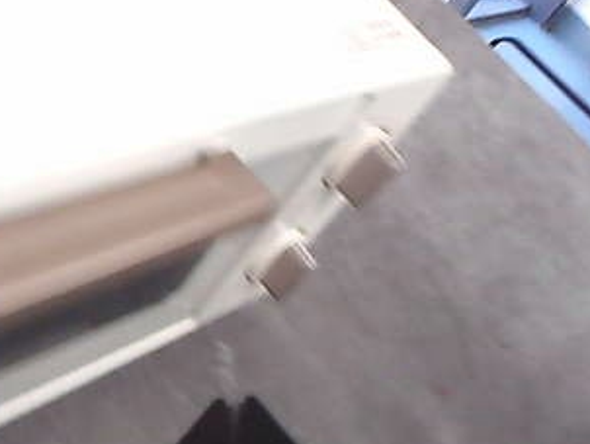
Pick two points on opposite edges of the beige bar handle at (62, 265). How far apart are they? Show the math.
Actual size ≈ 2.6 cm
Edges: (47, 208), (71, 297)
Size in pixels = √((71 − 47)² + (297 − 208)²) = 92 px
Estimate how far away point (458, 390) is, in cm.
58.1
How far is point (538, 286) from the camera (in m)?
0.709
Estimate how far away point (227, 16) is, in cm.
32.5
